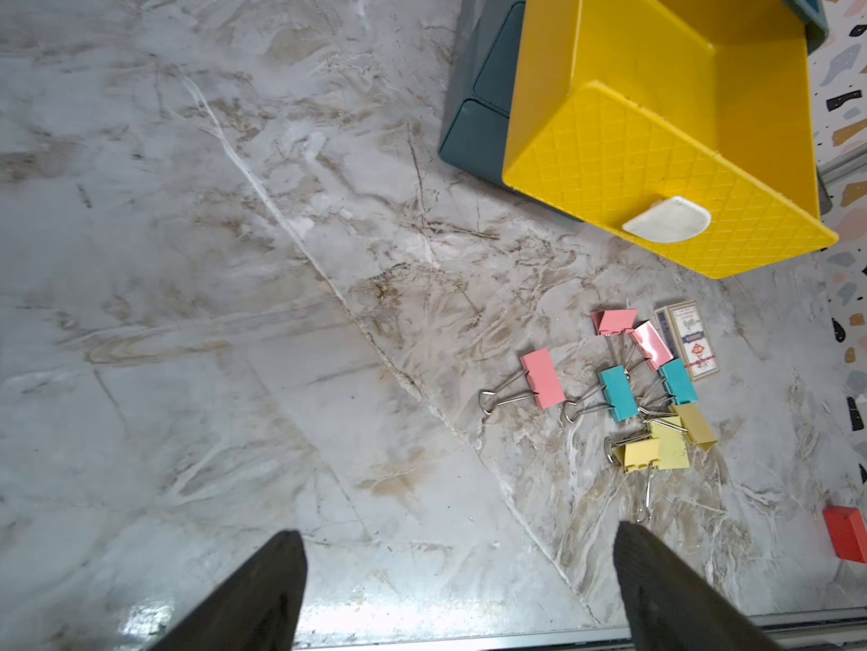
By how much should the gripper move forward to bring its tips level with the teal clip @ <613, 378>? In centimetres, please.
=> 25.8 cm
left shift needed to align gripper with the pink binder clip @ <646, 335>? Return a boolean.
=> false
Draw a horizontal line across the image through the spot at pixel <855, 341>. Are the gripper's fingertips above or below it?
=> below
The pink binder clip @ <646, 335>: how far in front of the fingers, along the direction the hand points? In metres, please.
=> 0.311 m
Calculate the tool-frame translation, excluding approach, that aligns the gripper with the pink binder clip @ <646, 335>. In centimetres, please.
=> right 21.2 cm, down 9.7 cm
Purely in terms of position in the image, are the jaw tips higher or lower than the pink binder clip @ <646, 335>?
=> lower
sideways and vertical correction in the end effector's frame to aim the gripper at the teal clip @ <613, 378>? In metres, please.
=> right 0.158 m, down 0.116 m
